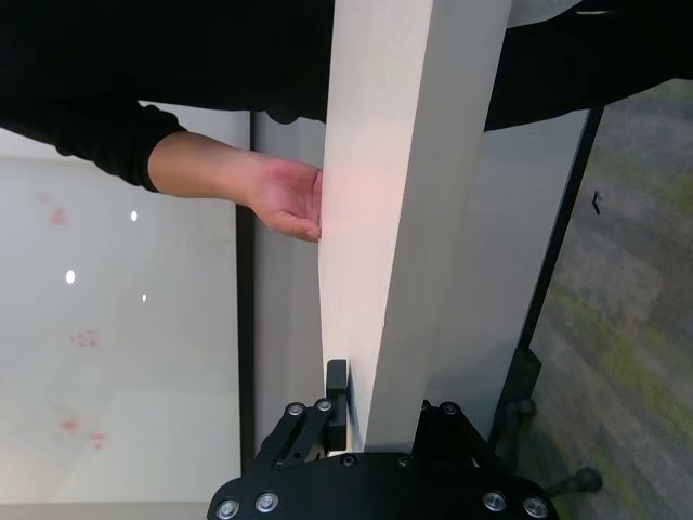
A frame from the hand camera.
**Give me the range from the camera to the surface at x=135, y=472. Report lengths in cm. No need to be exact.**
166 cm.

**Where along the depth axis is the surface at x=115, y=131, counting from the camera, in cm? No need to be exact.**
57 cm.

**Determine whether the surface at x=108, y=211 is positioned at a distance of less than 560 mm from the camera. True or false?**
False.

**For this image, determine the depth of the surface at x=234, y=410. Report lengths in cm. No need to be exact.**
157 cm.

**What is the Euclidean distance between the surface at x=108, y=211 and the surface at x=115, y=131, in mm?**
755 mm.

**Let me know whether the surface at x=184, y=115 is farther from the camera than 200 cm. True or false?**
False.

